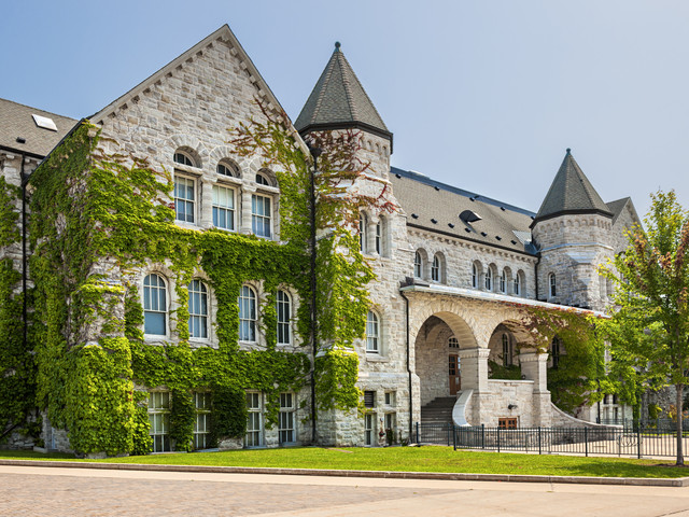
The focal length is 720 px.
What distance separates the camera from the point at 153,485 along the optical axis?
14438 millimetres

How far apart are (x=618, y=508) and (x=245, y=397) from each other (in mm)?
15008

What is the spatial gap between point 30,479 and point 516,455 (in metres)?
14.3

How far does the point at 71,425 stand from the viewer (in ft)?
69.2

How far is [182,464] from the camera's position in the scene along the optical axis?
59.2ft

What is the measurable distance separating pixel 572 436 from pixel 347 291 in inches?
520

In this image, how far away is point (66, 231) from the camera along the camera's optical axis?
76.5 ft

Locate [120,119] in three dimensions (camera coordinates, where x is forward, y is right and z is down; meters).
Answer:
(23.38, -7.25, -4.50)

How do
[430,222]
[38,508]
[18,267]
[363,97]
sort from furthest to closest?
[430,222] > [363,97] > [18,267] > [38,508]

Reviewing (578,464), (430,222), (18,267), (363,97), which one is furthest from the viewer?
(430,222)

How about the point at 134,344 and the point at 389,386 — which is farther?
the point at 389,386

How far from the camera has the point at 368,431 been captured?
27.6 meters

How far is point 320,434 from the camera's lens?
85.8 ft

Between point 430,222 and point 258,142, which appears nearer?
point 258,142

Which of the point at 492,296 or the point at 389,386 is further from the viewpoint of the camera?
the point at 492,296

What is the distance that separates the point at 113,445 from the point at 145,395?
1846 millimetres

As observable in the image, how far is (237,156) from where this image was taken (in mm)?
26203

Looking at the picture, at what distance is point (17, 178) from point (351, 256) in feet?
40.2

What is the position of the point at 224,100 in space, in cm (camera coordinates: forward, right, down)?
(2630, -436, -573)

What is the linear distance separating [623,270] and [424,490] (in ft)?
36.9

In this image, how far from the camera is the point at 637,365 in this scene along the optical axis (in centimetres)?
2273

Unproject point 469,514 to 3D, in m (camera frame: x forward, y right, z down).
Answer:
(11.39, 1.97, 4.03)

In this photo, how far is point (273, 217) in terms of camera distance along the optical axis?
27.2 m
